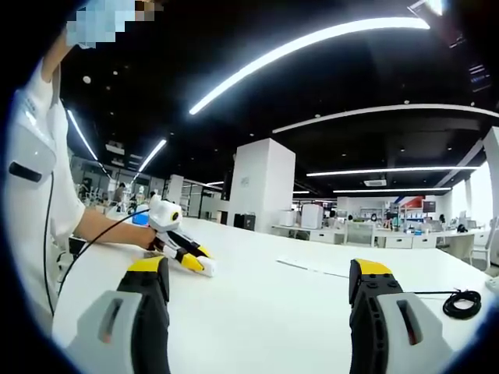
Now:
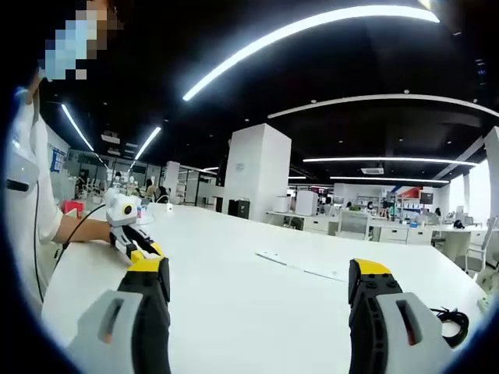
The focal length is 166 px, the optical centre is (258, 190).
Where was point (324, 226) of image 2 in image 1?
[330, 238]
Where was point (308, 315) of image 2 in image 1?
[340, 305]
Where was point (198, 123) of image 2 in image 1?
[203, 137]
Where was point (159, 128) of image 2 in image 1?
[164, 140]
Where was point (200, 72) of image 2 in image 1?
[207, 87]
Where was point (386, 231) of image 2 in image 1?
[391, 240]
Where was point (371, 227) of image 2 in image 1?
[376, 238]
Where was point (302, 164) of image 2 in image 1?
[306, 179]
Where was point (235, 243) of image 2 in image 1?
[253, 252]
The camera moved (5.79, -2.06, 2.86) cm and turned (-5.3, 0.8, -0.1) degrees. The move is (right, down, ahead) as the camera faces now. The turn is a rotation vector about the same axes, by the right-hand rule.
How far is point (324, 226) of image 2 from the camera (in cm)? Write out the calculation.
Same point in image 1: (330, 238)
Lens distortion: too large to triangulate
Depth ≈ 222.9 cm
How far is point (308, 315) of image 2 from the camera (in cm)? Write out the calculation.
Same point in image 1: (340, 305)
Lens distortion: too large to triangulate
Depth ≈ 19.5 cm
